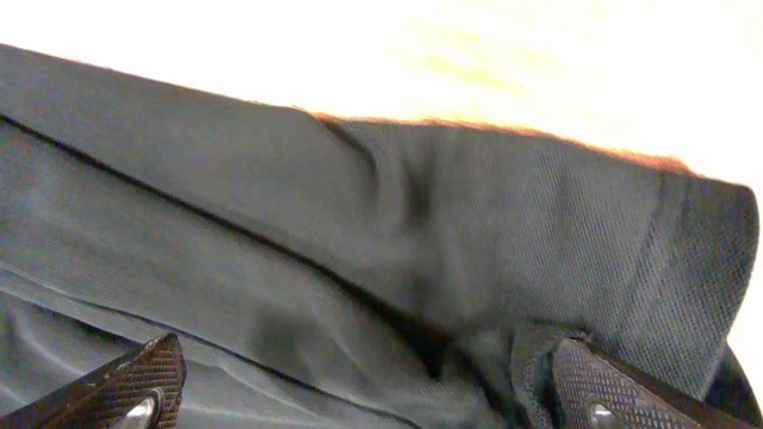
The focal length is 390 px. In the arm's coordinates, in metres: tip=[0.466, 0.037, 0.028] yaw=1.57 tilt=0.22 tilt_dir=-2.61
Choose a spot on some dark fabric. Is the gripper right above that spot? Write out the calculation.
Dark fabric: at (348, 250)
Spot straight below the gripper: (389, 295)
Gap right in the image: about -0.014 m
Gap up in the image: about 0.015 m
Image right, in the arm's axes = (cos(yaw), sin(yaw)) = (cos(1.57), sin(1.57)) = (0.001, 1.000)
Image up, in the arm's axes = (-sin(yaw), cos(yaw)) = (-1.000, 0.001)
Move = gap right * image right + gap up * image up = -0.014 * (0.001, 1.000) + 0.015 * (-1.000, 0.001) = (-0.015, -0.014) m
New position = tip + move = (0.466, 0.037) + (-0.015, -0.014) = (0.451, 0.023) m
Length of the move = sqrt((-0.015)^2 + (-0.014)^2) = 0.021 m
Lined up (within 0.02 m)? 0.021 >= 0.02, so no
